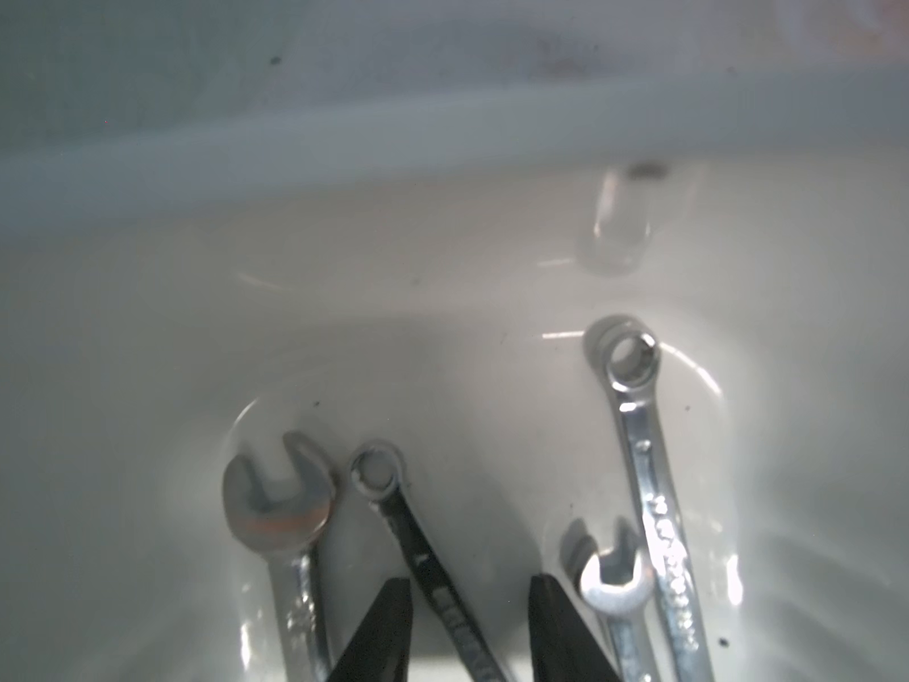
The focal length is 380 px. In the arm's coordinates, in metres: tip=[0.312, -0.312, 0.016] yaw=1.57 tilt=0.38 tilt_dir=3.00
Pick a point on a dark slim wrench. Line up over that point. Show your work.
Dark slim wrench: at (409, 549)
Going straight down, the gripper lands at: (471, 579)
Error right in the picture ~ -0.015 m
Error up in the picture ~ 0.008 m
Picture right, in the arm's axes = (cos(yaw), sin(yaw)) = (cos(1.57), sin(1.57)) = (0.001, 1.000)
Picture up, in the arm's axes = (-sin(yaw), cos(yaw)) = (-1.000, 0.001)
Move = error right * picture right + error up * picture up = -0.015 * (0.001, 1.000) + 0.008 * (-1.000, 0.001) = (-0.008, -0.015) m
Goal = tip + move = (0.312, -0.312) + (-0.008, -0.015) = (0.304, -0.327) m
Distance to move = sqrt((-0.008)**2 + (-0.015)**2) = 0.017 m
Lined up to begin with (within 0.02 m)? 0.017 < 0.02, so yes
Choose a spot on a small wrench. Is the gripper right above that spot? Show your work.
Small wrench: at (612, 582)
Going straight down, the gripper lands at: (471, 579)
Error right in the picture ~ 0.035 m
Error up in the picture ~ -0.001 m
Picture right, in the arm's axes = (cos(yaw), sin(yaw)) = (cos(1.57), sin(1.57)) = (0.001, 1.000)
Picture up, in the arm's axes = (-sin(yaw), cos(yaw)) = (-1.000, 0.001)
Move = error right * picture right + error up * picture up = 0.035 * (0.001, 1.000) + (-0.001) * (-1.000, 0.001) = (0.001, 0.035) m
Goal = tip + move = (0.312, -0.312) + (0.001, 0.035) = (0.313, -0.277) m
Distance to move = sqrt(0.001**2 + 0.035**2) = 0.035 m
Lined up (within 0.02 m)? 0.035 >= 0.02, so no
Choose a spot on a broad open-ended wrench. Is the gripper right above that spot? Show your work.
Broad open-ended wrench: at (276, 502)
Going straight down, the gripper lands at: (471, 579)
Error right in the picture ~ -0.046 m
Error up in the picture ~ 0.020 m
Picture right, in the arm's axes = (cos(yaw), sin(yaw)) = (cos(1.57), sin(1.57)) = (0.001, 1.000)
Picture up, in the arm's axes = (-sin(yaw), cos(yaw)) = (-1.000, 0.001)
Move = error right * picture right + error up * picture up = -0.046 * (0.001, 1.000) + 0.020 * (-1.000, 0.001) = (-0.020, -0.046) m
Goal = tip + move = (0.312, -0.312) + (-0.020, -0.046) = (0.292, -0.358) m
Distance to move = sqrt((-0.020)**2 + (-0.046)**2) = 0.050 m
Lined up (within 0.02 m)? 0.050 >= 0.02, so no
